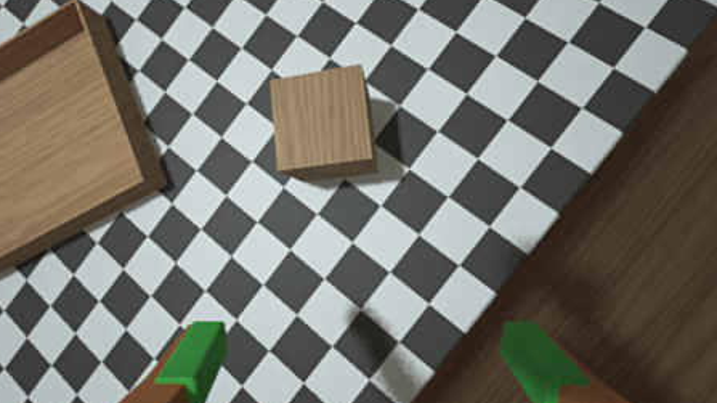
> Range to the spot at [283, 32], in inches?
Approximately 9.5 in
> Where along the depth axis is the tray near [23, 150], counting from the camera, in inches?
Approximately 10.1 in
> what depth is the cube near [324, 124] at
[inches]
Approximately 7.2 in
> What's the camera's distance to the spot at [352, 56], in inches?
Approximately 9.2 in
